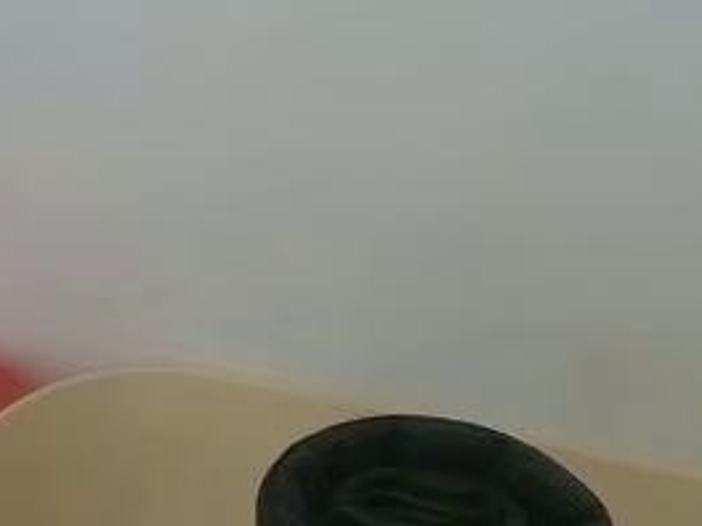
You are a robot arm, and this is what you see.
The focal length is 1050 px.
deeper of the spot at pixel column 115, row 479 and the spot at pixel column 464, row 30: the spot at pixel column 115, row 479
depth to the spot at pixel column 105, row 256: 0.303 m
range the spot at pixel column 115, row 479 to the spot at pixel column 479, row 59: 0.160 m
